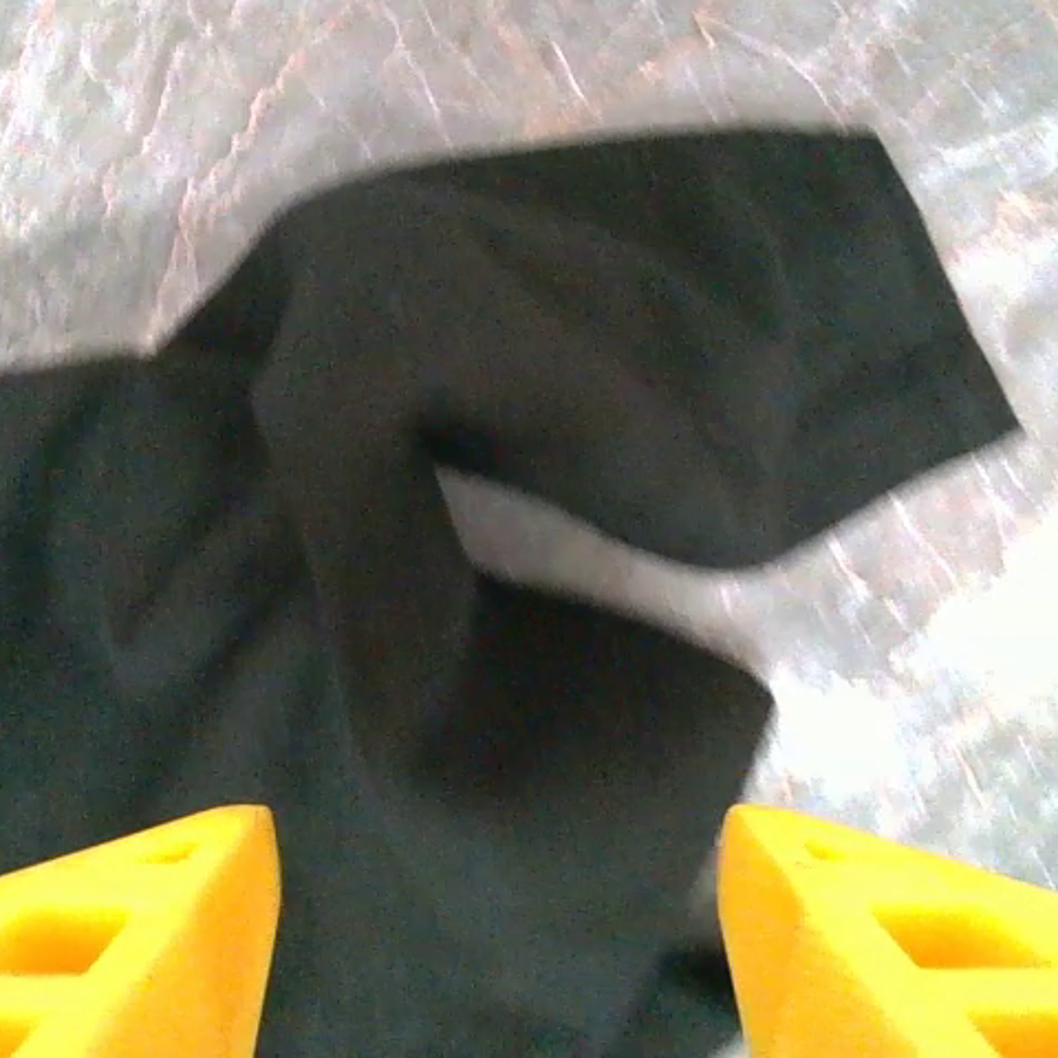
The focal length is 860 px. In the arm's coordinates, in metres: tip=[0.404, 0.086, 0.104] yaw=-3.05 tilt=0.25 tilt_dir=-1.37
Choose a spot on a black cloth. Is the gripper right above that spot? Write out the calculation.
Black cloth: at (102, 600)
Going straight down, the gripper lands at: (509, 608)
Error right in the image ≈ -0.078 m
Error up in the image ≈ 0.004 m
Image right, in the arm's axes = (cos(yaw), sin(yaw)) = (cos(-3.05), sin(-3.05)) = (-0.996, -0.091)
Image up, in the arm's axes = (-sin(yaw), cos(yaw)) = (0.091, -0.996)
Move = error right * image right + error up * image up = -0.078 * (-0.996, -0.091) + 0.004 * (0.091, -0.996) = (0.078, 0.003) m
Goal = tip + move = (0.404, 0.086) + (0.078, 0.003) = (0.482, 0.089) m
Length of the move = sqrt(0.078^2 + 0.003^2) = 0.078 m
Lined up (within 0.02 m)? 0.078 >= 0.02, so no
